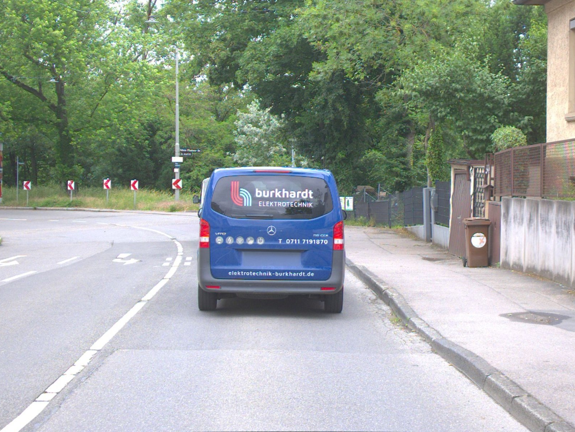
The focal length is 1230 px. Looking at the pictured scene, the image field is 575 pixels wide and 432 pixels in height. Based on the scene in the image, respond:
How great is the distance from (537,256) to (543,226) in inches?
23.8

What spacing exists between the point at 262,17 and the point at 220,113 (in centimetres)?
2700

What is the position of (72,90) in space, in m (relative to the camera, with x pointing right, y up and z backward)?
(-12.61, 7.29, -72.07)

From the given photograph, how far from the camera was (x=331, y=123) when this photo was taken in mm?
48510

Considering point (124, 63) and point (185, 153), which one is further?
point (185, 153)

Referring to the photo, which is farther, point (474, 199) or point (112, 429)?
point (474, 199)

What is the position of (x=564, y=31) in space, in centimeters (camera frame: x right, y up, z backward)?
(537, 356, -2389)

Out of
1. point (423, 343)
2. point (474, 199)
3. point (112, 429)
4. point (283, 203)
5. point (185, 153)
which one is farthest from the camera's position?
point (185, 153)

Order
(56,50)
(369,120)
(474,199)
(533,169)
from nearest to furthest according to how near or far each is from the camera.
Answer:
(533,169) < (474,199) < (369,120) < (56,50)

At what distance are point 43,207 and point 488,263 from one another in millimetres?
48881

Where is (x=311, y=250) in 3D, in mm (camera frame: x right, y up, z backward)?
(281, -401, -14617)

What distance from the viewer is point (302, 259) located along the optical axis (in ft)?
47.5

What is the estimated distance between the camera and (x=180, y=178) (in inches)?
2509

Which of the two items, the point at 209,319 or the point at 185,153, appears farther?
the point at 185,153

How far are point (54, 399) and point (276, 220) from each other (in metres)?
5.98

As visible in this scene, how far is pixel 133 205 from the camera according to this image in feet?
218

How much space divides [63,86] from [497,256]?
5235 centimetres

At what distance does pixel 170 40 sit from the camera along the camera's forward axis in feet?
237

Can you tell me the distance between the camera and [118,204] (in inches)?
2653

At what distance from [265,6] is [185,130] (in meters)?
26.2

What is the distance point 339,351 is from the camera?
12261mm

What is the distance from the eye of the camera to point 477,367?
10.2m

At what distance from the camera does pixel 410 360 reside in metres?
11.5
